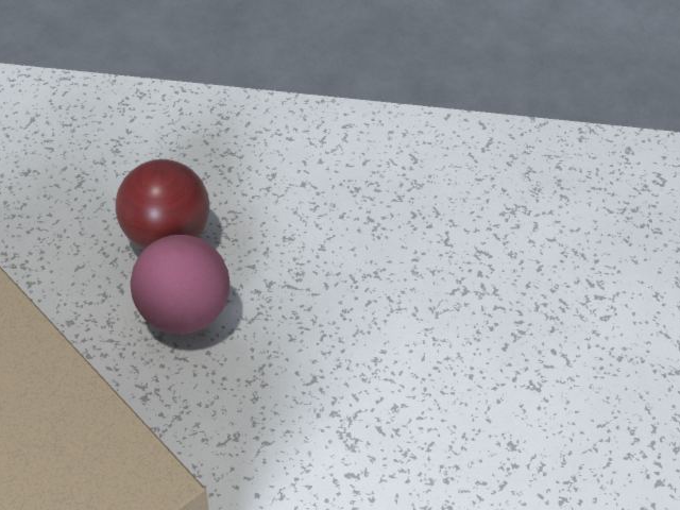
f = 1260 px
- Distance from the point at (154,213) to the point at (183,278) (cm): 4.4 cm
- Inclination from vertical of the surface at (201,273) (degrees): 52 deg
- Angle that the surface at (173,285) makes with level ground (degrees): 40 deg
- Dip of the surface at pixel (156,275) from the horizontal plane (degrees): 36 deg
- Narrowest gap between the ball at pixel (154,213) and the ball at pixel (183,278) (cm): 0.5 cm
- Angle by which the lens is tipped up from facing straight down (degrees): 41 deg
